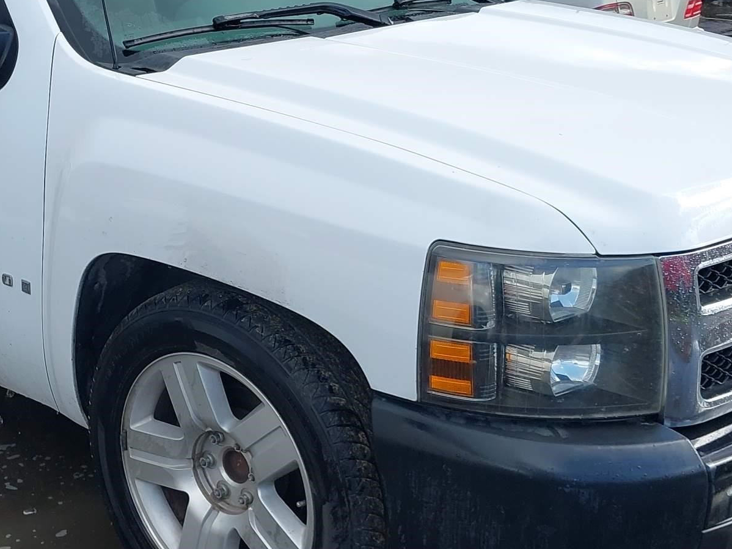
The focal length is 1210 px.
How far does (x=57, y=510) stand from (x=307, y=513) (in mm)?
1149

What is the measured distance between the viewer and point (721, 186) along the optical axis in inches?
98.1

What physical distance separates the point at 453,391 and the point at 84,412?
117 centimetres

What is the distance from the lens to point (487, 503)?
7.68 feet

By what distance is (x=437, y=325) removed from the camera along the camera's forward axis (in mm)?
2329

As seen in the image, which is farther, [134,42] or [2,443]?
[2,443]

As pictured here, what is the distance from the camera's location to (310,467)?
2557 millimetres

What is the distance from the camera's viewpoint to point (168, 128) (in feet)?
8.84

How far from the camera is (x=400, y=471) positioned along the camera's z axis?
2.40 metres

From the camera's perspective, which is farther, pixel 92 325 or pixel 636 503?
pixel 92 325

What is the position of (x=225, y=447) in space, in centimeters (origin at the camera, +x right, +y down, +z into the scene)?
(-33, 40, 280)

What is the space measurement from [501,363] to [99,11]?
1438mm

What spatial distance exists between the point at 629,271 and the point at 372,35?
1.26 meters

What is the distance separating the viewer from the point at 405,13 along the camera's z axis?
3625 mm

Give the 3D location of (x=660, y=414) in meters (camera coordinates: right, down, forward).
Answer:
(0.56, 0.27, 2.42)

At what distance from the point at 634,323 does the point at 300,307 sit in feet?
2.11

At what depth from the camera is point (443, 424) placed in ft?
7.74

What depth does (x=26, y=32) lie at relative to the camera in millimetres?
2967

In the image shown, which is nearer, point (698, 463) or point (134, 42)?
point (698, 463)

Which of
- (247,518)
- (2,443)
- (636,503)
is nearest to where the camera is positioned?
(636,503)

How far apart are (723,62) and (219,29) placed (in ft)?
4.47

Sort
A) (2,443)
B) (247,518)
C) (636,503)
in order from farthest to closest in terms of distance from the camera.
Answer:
(2,443)
(247,518)
(636,503)

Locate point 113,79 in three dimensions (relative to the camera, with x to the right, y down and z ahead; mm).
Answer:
(-601, -465, 2817)
